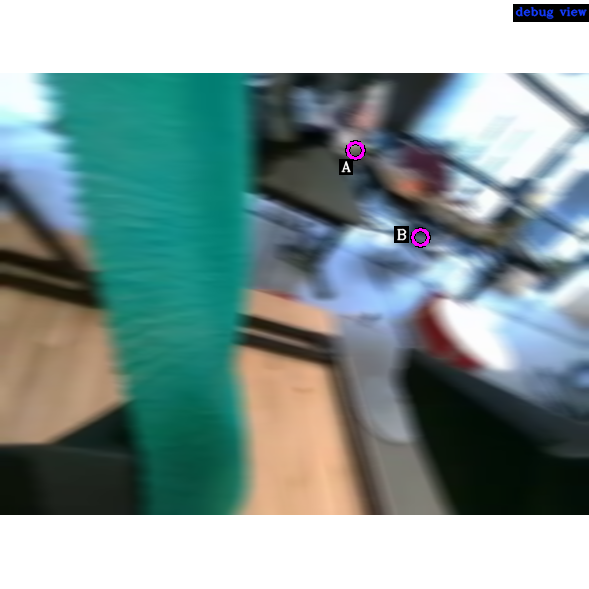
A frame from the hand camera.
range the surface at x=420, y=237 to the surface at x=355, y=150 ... 1.46 metres
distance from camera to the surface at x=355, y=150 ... 2.68 metres
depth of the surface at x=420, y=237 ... 3.83 metres
